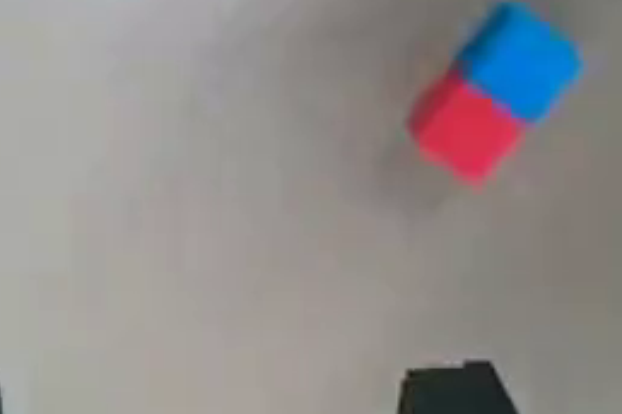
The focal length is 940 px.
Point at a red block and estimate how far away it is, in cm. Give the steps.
Pixel: (461, 126)
Edges: (423, 96), (501, 161)
Size in pixels = √((501 − 423)² + (161 − 96)²) = 102 px
True size ≈ 4.5 cm
Distance from the camera = focal length × true size ÷ size in pixels = 940 × 4.5 ÷ 102 = 41.5 cm
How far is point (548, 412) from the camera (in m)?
0.478
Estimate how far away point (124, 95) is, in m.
0.435
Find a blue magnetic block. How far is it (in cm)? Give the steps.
Pixel: (519, 61)
Edges: (477, 30), (560, 92)
Size in pixels = √((560 − 477)² + (92 − 30)²) = 104 px
True size ≈ 4.5 cm
Distance from the camera = focal length × true size ÷ size in pixels = 940 × 4.5 ÷ 104 = 40.7 cm
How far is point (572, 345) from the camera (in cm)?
46.6
